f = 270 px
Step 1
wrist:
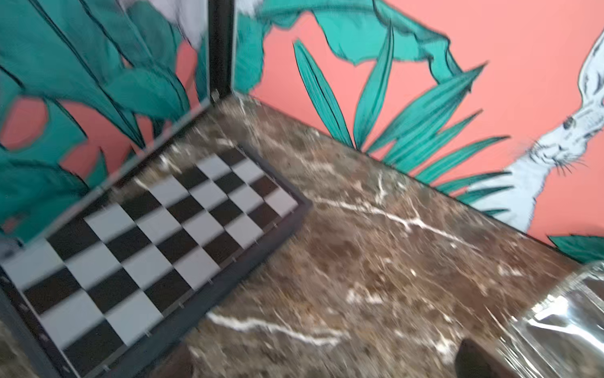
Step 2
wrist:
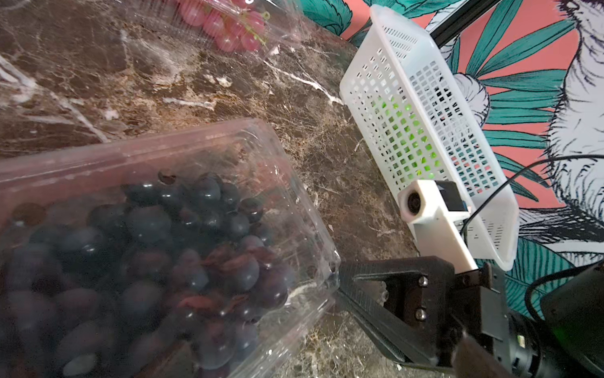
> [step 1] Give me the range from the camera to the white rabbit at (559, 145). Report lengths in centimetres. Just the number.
39.2
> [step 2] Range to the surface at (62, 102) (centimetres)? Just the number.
18.3
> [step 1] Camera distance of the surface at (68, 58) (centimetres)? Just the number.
28.5
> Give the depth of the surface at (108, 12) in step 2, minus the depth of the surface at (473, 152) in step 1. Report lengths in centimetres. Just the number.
-21.7
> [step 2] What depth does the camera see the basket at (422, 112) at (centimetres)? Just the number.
30.3
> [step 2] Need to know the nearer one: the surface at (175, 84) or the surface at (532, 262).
surface at (175, 84)
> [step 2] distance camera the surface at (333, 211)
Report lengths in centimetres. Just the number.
30.5
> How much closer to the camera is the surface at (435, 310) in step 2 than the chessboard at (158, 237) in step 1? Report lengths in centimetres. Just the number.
10.1
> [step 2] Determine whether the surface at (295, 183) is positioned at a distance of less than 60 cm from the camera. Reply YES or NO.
YES
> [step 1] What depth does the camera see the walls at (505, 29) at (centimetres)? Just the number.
33.9
